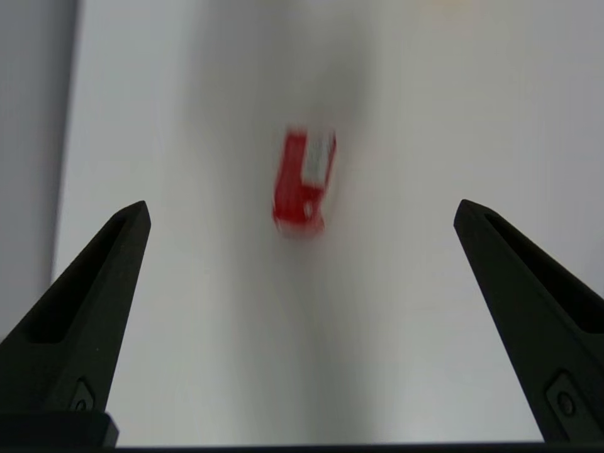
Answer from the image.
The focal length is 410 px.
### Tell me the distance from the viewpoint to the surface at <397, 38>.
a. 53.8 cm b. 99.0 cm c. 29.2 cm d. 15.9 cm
c

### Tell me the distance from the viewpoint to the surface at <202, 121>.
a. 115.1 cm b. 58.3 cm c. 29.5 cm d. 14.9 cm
c

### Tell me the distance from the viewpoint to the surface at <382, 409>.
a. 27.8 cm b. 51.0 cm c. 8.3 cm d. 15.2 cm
a

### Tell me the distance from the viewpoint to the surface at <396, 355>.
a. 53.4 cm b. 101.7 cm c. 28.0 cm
c

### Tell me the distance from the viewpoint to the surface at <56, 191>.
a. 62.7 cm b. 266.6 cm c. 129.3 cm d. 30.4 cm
d

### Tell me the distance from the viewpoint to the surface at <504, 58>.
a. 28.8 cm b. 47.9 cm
a

